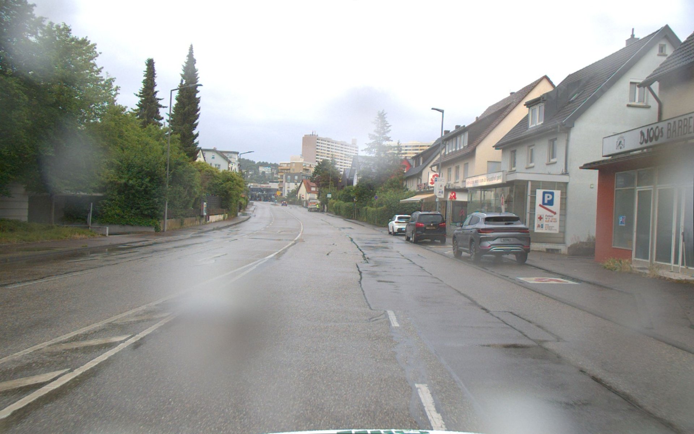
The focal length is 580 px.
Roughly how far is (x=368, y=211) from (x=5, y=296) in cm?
6035

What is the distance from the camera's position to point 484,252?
19934 millimetres

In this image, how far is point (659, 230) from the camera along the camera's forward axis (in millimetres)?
16855

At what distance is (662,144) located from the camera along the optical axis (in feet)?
57.5

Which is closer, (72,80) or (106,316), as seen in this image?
(106,316)

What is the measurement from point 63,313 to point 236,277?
5.40 m

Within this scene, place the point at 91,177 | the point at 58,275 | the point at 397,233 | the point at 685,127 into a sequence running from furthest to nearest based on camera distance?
the point at 397,233 > the point at 91,177 > the point at 685,127 > the point at 58,275

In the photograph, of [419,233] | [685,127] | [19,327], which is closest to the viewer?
[19,327]

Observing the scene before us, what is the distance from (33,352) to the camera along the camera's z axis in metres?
6.36

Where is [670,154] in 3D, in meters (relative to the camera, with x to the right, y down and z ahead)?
(8.81, -1.56, 16.18)

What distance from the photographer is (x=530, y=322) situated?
28.6 ft

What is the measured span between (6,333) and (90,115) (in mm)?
19307

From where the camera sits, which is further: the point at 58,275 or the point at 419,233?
the point at 419,233

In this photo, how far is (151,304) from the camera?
31.7ft

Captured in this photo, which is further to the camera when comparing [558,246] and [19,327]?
[558,246]

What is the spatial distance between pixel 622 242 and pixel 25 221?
23150mm

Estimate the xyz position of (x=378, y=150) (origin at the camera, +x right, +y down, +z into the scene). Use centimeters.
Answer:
(353, -809, 7917)

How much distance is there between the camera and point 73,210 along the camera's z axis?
34409 mm

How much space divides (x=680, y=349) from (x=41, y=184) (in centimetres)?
2525

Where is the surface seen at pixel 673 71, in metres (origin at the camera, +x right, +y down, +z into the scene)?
(10.47, -4.42, 19.05)

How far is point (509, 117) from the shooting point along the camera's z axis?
44.9 meters

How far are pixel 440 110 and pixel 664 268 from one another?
2345cm

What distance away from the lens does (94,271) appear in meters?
14.5
